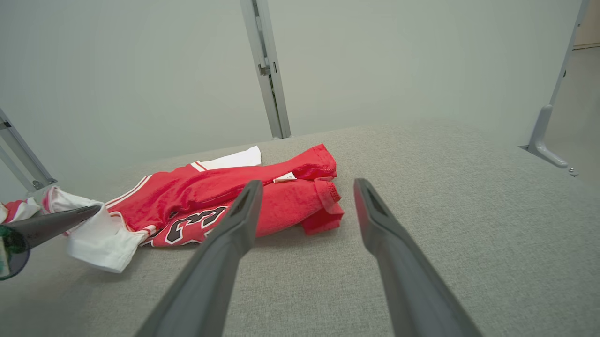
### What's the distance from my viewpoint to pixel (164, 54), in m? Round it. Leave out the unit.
0.74

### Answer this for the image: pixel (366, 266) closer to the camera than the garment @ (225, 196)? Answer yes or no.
yes

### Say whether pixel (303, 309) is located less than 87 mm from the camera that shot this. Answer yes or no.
no

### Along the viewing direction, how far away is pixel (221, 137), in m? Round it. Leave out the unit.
0.89

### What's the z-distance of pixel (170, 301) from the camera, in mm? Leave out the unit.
56

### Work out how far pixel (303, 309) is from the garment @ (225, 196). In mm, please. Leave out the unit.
165

